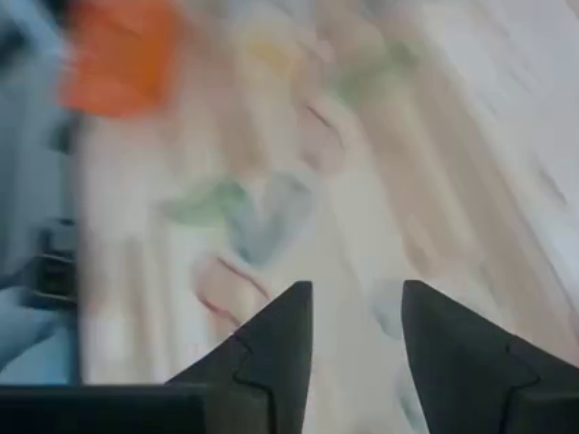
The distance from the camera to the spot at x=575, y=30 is 11.8 in.
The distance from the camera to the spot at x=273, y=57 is 17.1 in.
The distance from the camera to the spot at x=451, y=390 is 3.0 in.
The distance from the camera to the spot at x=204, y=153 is 17.2 in.
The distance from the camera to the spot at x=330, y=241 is 13.3 in.
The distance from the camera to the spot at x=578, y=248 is 10.0 in.
